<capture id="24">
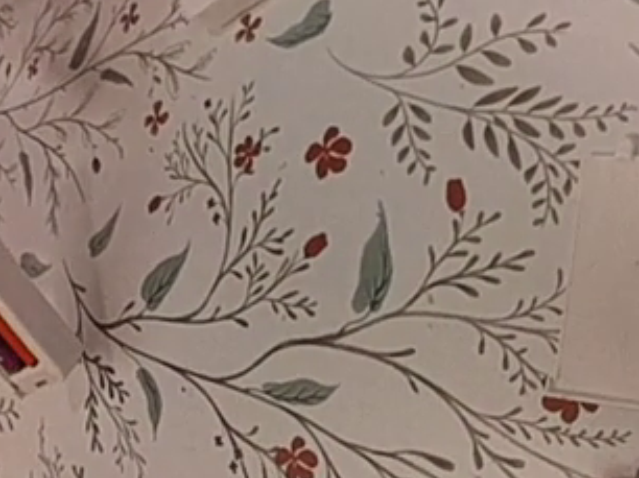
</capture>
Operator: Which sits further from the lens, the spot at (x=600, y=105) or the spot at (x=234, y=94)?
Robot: The spot at (x=234, y=94)
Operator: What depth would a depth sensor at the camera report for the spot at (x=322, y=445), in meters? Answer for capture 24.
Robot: Approx. 0.207 m
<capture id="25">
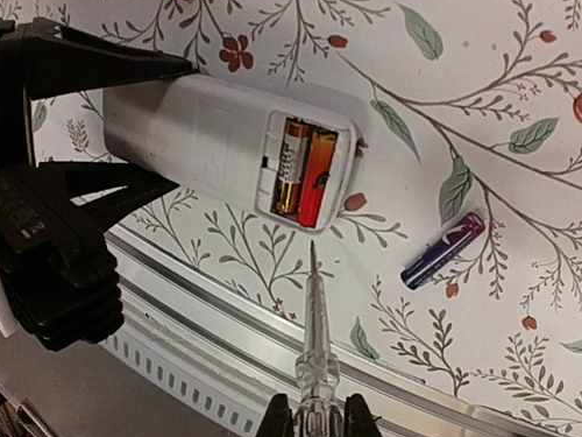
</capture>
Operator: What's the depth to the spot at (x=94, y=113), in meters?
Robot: Approx. 0.217 m
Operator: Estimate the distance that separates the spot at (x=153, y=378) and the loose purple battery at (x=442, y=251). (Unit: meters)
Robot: Approx. 0.239 m
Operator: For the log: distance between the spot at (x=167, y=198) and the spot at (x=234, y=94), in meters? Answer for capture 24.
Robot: Approx. 0.047 m
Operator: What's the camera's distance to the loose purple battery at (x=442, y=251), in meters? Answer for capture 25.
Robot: Approx. 0.158 m
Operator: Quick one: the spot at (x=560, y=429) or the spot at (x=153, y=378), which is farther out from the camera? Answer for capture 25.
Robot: The spot at (x=153, y=378)
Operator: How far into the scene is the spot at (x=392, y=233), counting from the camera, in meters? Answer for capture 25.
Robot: Approx. 0.174 m
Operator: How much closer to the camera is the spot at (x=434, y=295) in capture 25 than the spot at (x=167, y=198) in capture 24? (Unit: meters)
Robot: 0.091 m
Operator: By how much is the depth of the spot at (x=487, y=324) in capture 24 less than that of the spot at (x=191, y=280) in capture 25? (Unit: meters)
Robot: 0.049 m
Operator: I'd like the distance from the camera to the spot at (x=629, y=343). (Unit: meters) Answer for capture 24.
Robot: Approx. 0.156 m
